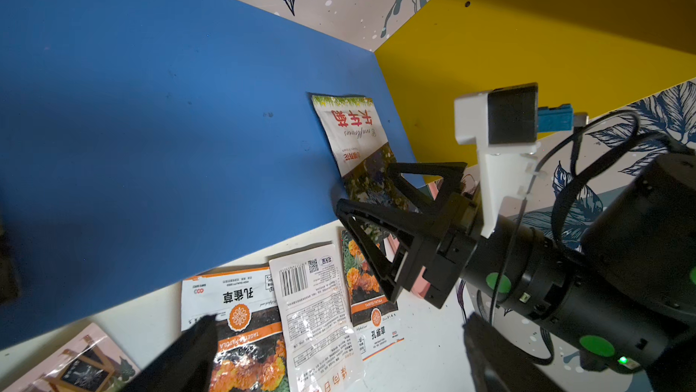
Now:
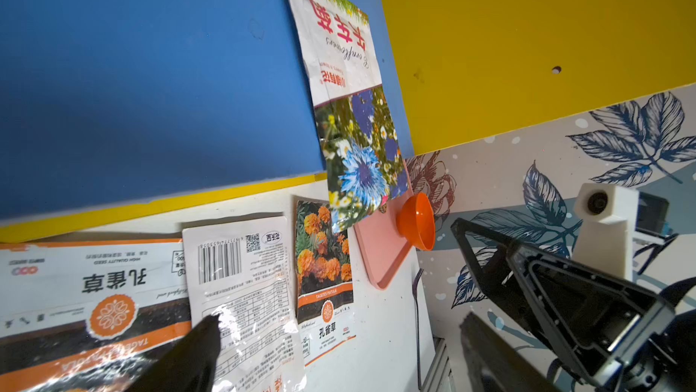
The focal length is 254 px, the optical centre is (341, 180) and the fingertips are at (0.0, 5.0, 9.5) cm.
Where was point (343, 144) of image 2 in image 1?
[362, 195]
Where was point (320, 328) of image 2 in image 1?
[372, 330]
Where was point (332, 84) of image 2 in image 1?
[351, 160]
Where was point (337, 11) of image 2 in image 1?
[349, 107]
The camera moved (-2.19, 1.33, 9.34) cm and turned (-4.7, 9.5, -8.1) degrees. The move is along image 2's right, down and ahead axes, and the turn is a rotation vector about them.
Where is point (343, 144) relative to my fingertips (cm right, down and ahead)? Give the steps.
Same point in image 1: (362, 195)
Lens distortion: small, but non-square pixels can throw off triangulation
Depth ≈ 15.0 cm
Right of the camera = (x - centre x) * depth / focal length = (343 - 341) * 15.0 / 254 = 0.1 cm
Down from the camera = (y - centre y) * depth / focal length = (144 - 180) * 15.0 / 254 = -2.1 cm
From the fingertips = (right, down, depth) - fingertips = (0.1, -2.1, 15.0) - (0.0, 5.0, 9.5) = (0.1, -7.1, 5.5) cm
If I closed now, would that point be between the fingertips? no
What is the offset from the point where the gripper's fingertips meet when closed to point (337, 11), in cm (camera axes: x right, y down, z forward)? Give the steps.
Same point in image 1: (349, 107)
Lens distortion: small
Corrected for the turn = (349, 107) rotated by (4.7, -9.5, 8.1) degrees = (319, 82)
Shift in y = 82 - 11 = 71 px
Pixels from centre = 82 - 180 = -98 px
Depth = (focal length * move down - pixels from centre * move ahead) / shift = (254 * 1.33 - (-98) * 9.34) / 71 = (337.82 - (-915.32)) / 71 = 1253.14 / 71 = 17.6 cm
Right of the camera ≈ -0.3 cm
Down from the camera ≈ -11.0 cm
From the fingertips = (right, down, depth) - fingertips = (-0.3, -11.0, 17.6) - (0.0, 5.0, 9.5) = (-0.3, -16.0, 8.1) cm
If I closed now, would that point be between the fingertips? no
